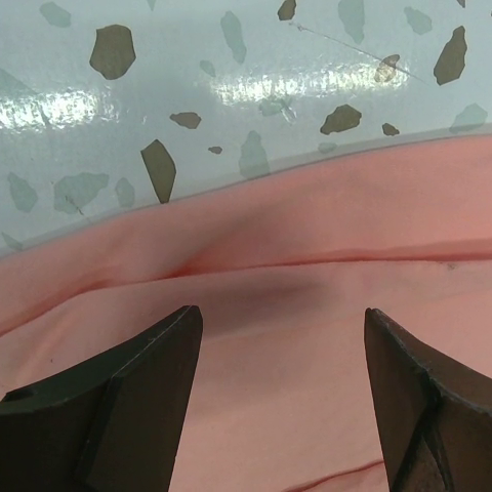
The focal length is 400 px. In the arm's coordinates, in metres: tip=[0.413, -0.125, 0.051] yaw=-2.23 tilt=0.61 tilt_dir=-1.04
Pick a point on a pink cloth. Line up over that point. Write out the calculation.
Pink cloth: pixel (483, 240)
Going straight down, the gripper lands at: (265, 283)
Offset right in the picture: about 0.116 m
Offset up in the picture: about 0.012 m
Picture right, in the arm's axes = (cos(yaw), sin(yaw)) = (cos(-2.23), sin(-2.23)) = (-0.612, -0.790)
Picture up, in the arm's axes = (-sin(yaw), cos(yaw)) = (0.790, -0.612)
Move = offset right * picture right + offset up * picture up = 0.116 * (-0.612, -0.790) + 0.012 * (0.790, -0.612) = (-0.062, -0.099) m
Goal = tip + move = (0.413, -0.125) + (-0.062, -0.099) = (0.351, -0.224) m
Distance to move = sqrt((-0.062)^2 + (-0.099)^2) = 0.117 m
Lined up before moving (within 0.02 m)? 0.117 >= 0.02, so no
